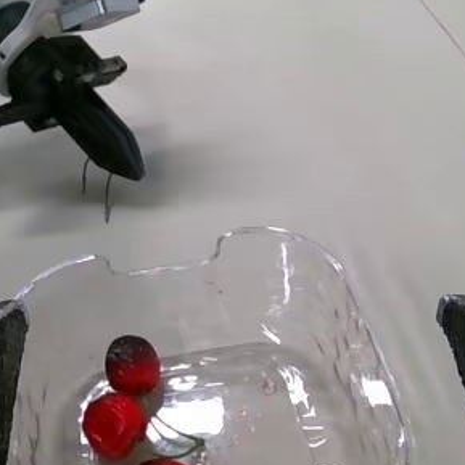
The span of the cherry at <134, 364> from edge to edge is 1.1 in.
